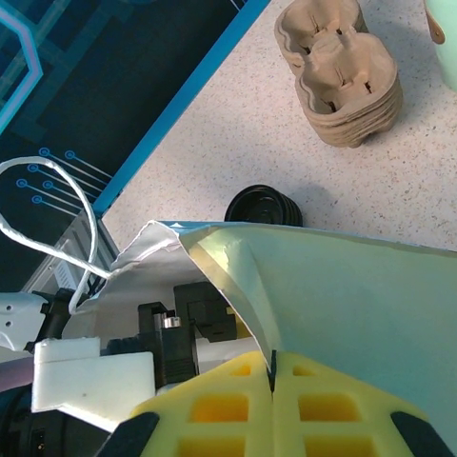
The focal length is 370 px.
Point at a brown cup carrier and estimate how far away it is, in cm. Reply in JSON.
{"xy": [347, 83], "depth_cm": 45.0}
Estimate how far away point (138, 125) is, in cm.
75.8
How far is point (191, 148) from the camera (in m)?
0.657
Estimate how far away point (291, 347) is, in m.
0.106
